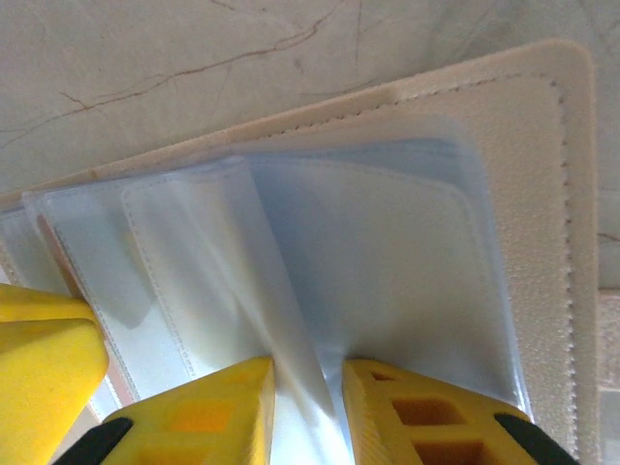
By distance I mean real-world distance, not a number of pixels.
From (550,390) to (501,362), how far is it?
1.2cm

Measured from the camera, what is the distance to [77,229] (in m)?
0.102

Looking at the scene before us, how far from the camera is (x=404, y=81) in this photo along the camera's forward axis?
6.1cm

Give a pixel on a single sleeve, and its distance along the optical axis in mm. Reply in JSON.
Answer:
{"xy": [291, 319], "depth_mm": 85}

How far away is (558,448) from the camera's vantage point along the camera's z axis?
0.054 m

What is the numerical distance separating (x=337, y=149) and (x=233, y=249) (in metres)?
0.030

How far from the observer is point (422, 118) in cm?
6.2

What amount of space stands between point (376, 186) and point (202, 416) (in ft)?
0.178

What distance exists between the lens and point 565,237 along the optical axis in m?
0.062

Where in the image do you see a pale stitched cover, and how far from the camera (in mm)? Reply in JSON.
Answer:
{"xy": [542, 193], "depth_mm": 60}

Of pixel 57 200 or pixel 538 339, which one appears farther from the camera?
pixel 57 200

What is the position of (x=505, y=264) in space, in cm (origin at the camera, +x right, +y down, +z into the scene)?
(3.6, 0.6, 6.7)

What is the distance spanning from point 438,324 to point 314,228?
31 millimetres

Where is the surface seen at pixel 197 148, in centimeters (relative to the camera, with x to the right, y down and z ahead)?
(-2.3, -1.8, 8.2)

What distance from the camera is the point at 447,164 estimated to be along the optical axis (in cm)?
6.3

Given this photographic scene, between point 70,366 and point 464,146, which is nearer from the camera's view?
point 464,146

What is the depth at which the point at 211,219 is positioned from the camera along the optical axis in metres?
0.080

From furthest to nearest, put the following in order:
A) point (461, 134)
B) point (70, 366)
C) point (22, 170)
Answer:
point (22, 170) > point (70, 366) > point (461, 134)

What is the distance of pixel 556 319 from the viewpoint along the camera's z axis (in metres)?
0.068
